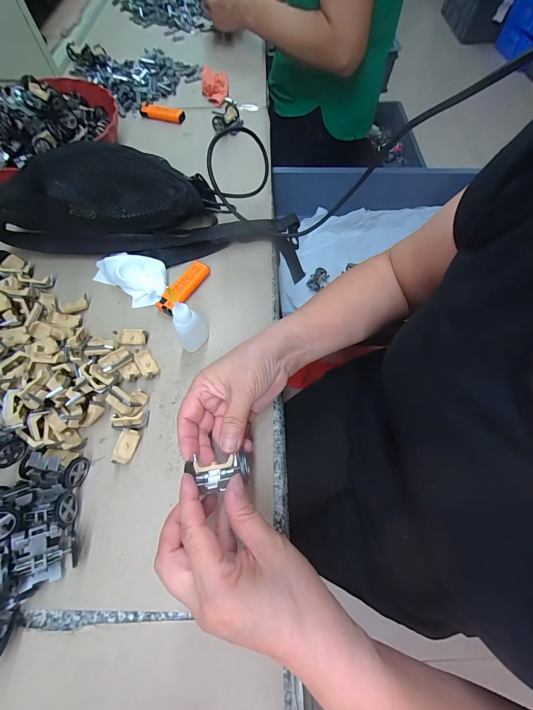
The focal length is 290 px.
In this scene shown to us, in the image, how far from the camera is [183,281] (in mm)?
363

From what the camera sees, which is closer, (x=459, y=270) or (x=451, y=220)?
(x=459, y=270)

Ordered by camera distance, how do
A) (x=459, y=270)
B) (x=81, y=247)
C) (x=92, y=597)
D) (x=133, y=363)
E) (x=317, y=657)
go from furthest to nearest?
1. (x=81, y=247)
2. (x=133, y=363)
3. (x=92, y=597)
4. (x=459, y=270)
5. (x=317, y=657)

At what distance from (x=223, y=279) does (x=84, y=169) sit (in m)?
0.201

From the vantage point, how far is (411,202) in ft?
2.365

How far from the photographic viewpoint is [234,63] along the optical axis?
0.714m

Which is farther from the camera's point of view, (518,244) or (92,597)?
(92,597)

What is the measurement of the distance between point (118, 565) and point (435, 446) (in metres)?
0.276

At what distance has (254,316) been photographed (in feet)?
1.170

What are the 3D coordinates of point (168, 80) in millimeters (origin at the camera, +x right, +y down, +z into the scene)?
(-199, -557, 590)

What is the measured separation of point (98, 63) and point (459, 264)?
32.59 inches

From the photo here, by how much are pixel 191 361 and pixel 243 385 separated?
0.342 ft

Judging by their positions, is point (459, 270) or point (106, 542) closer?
point (459, 270)

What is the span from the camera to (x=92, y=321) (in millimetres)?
359

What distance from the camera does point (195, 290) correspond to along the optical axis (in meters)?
0.366

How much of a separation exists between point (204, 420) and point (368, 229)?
27.34 inches

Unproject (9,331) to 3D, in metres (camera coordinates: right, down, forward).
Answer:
(-0.288, -0.026, 0.327)

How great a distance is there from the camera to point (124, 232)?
37.7cm

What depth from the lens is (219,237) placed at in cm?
38.4

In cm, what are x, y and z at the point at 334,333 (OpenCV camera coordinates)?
(7.4, -2.3, 31.4)

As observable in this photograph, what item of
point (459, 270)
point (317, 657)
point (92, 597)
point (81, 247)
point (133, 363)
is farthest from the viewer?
point (81, 247)

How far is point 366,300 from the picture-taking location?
0.319 m

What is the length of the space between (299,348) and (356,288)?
0.097 meters
